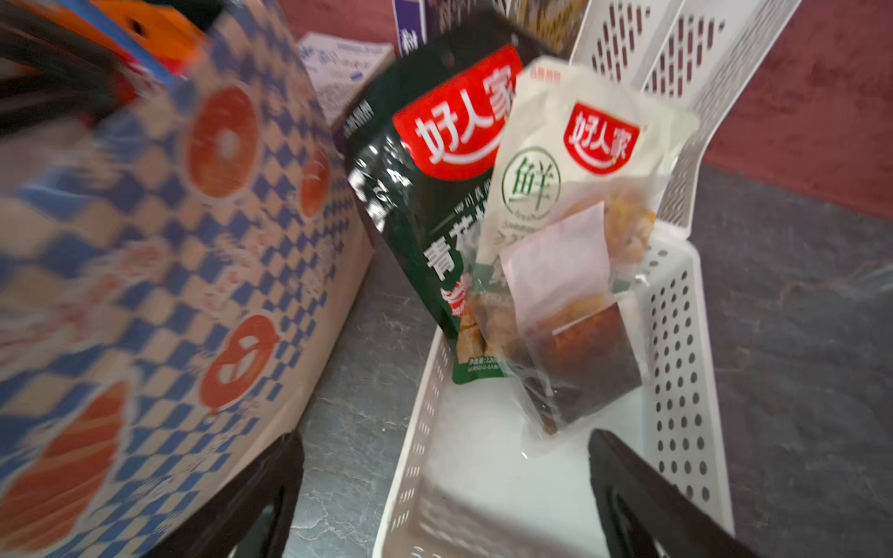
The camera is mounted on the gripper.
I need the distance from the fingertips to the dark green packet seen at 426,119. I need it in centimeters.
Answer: Around 17.5 cm.
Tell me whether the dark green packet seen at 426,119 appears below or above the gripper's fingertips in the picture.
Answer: Above.
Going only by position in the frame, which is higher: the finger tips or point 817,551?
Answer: The finger tips.
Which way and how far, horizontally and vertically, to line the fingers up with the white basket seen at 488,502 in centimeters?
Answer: Right 4.0 cm, down 19.7 cm.
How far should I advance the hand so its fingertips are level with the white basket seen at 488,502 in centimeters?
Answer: Around 9.6 cm.
